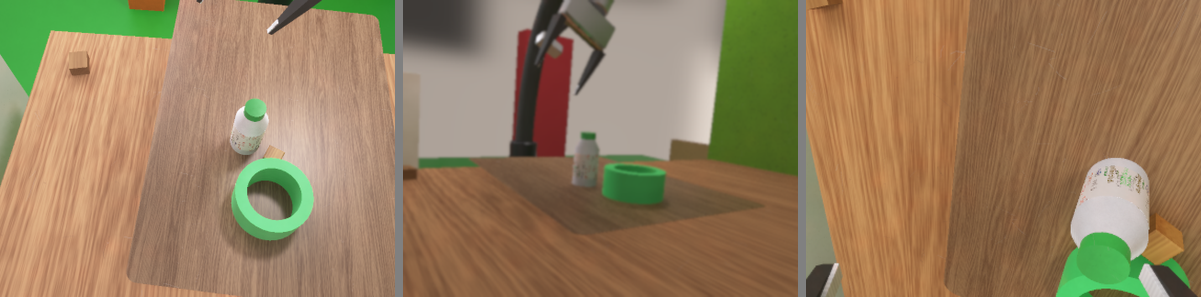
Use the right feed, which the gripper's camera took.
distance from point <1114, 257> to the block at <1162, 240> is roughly 9.0 centimeters
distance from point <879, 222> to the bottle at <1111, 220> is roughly 32.0 centimeters
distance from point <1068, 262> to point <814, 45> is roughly 34.6 centimeters
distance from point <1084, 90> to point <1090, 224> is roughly 10.6 centimeters
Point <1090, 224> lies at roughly 21.8 centimeters from the camera.
